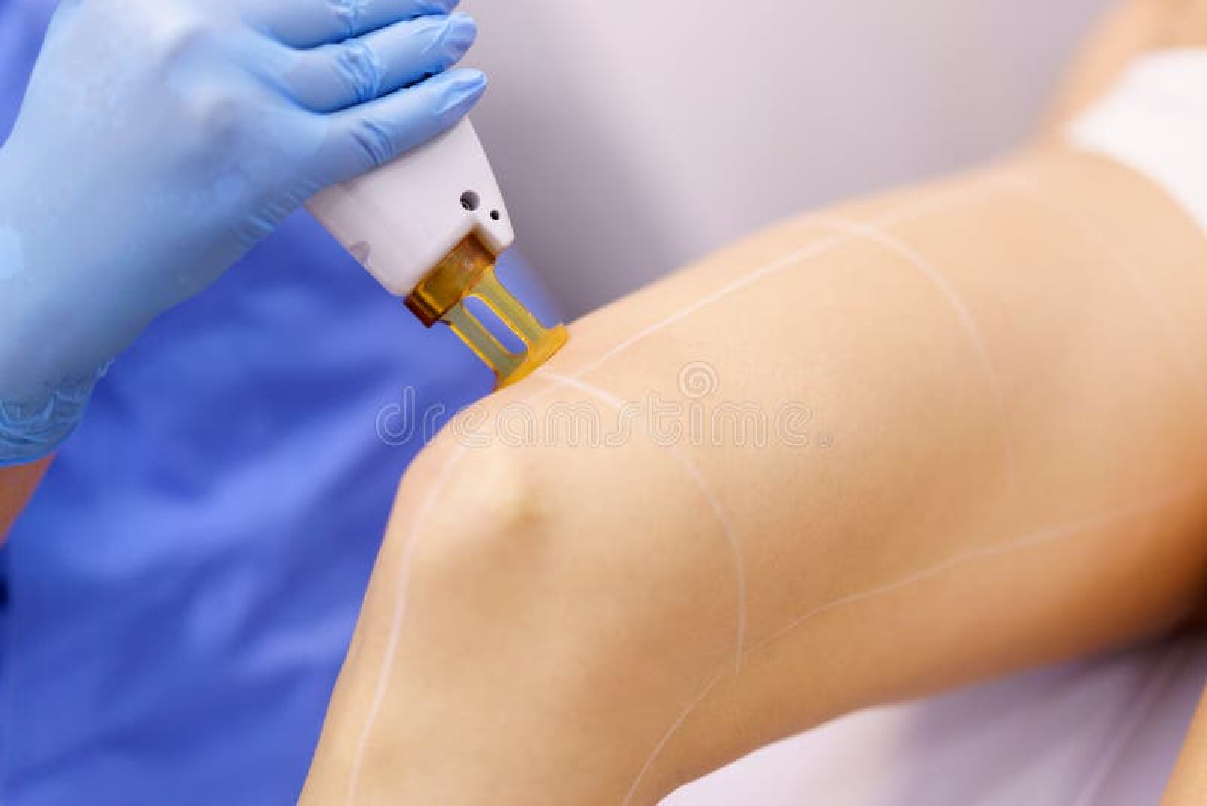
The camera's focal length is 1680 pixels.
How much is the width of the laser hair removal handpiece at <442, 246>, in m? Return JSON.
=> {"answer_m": 0.049}
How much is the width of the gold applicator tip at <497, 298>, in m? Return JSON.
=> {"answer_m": 0.024}
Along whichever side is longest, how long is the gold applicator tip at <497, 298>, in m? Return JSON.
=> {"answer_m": 0.051}
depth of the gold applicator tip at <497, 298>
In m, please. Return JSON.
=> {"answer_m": 0.587}
